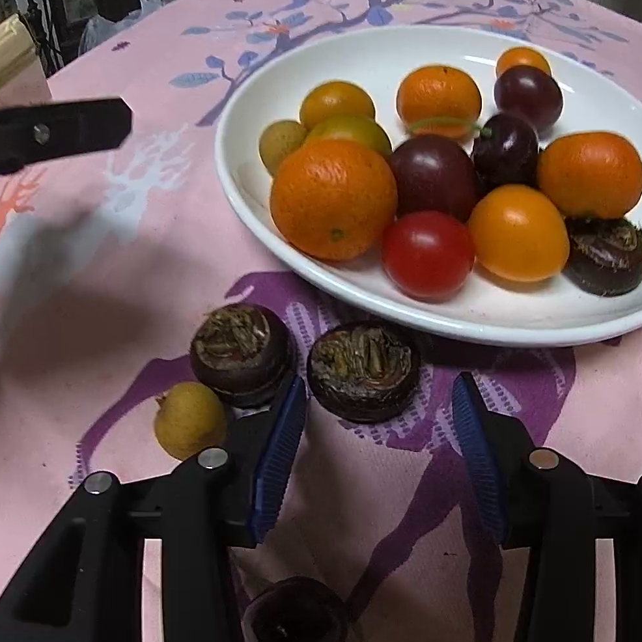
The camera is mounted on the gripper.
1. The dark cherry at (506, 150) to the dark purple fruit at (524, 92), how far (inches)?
Approximately 3.3 inches.
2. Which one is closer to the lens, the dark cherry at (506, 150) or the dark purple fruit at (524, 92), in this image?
The dark cherry.
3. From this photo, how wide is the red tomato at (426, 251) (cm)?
Approximately 3.2 centimeters.
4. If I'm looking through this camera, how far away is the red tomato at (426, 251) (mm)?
Approximately 130 millimeters.
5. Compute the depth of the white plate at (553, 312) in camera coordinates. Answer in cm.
Approximately 14.1 centimeters.
